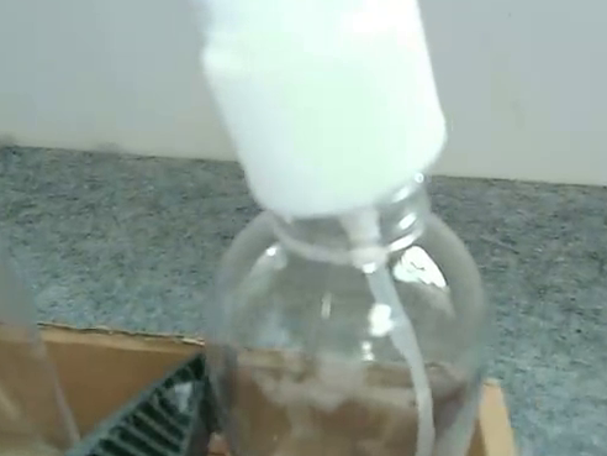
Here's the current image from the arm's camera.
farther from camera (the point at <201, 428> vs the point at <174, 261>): the point at <174, 261>
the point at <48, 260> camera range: 23.0 cm
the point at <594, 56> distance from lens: 24.3 cm
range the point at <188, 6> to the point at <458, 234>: 16.1 cm
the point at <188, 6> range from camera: 26.3 cm
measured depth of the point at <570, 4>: 23.4 cm
